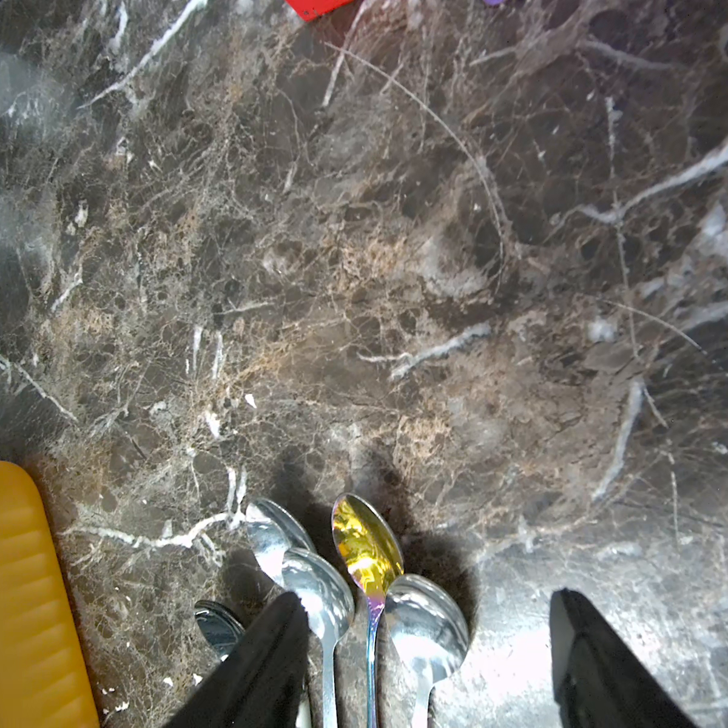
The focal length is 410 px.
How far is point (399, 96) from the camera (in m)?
0.17
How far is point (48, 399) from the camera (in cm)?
29.2
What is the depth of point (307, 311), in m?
0.20
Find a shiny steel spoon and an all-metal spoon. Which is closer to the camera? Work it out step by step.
Shiny steel spoon: pixel (428, 630), depth ≈ 15.9 cm
All-metal spoon: pixel (310, 574), depth ≈ 18.1 cm
Compare the depths: 15.9 < 18.1
Closer to the camera: shiny steel spoon
